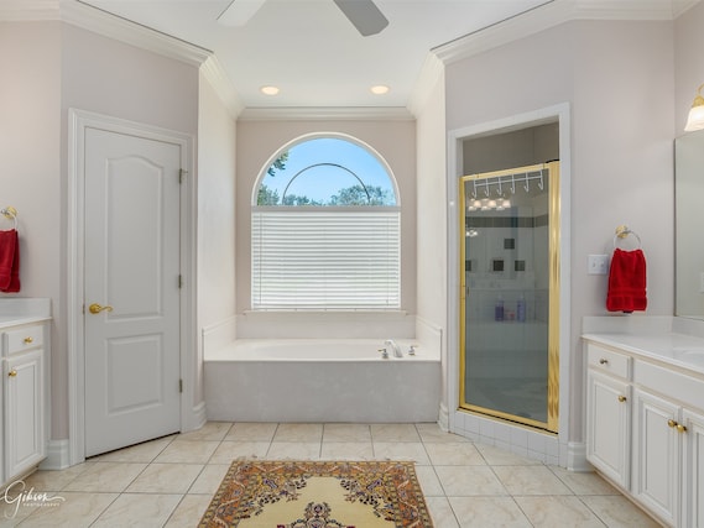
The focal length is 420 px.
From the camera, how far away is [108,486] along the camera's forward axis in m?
2.31

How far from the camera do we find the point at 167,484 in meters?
2.35

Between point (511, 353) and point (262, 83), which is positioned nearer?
point (511, 353)

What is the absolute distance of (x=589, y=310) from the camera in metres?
2.60

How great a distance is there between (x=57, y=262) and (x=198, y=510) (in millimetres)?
1649

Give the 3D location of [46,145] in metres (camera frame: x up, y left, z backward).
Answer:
(0.72, 1.85, -2.49)

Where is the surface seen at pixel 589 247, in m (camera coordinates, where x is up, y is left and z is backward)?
(0.10, -1.42, -2.59)

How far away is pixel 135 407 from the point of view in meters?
2.81

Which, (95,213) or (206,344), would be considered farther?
(206,344)

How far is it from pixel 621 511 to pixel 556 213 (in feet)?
5.45

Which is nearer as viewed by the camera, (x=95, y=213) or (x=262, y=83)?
(x=95, y=213)

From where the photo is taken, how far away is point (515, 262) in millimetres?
3020

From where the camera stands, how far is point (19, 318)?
7.65 ft

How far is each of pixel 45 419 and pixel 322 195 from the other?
115 inches

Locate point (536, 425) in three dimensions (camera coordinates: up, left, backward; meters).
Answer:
(-1.05, -1.20, -2.80)

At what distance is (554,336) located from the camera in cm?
274

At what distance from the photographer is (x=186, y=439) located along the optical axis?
2945mm

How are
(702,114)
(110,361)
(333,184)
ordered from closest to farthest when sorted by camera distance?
(702,114) → (110,361) → (333,184)

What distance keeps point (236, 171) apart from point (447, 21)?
2.39 m

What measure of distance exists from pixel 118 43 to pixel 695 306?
3.87 m

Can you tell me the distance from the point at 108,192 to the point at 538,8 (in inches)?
115

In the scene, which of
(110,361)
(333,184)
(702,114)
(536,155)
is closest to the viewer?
(702,114)

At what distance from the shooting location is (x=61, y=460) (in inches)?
97.8
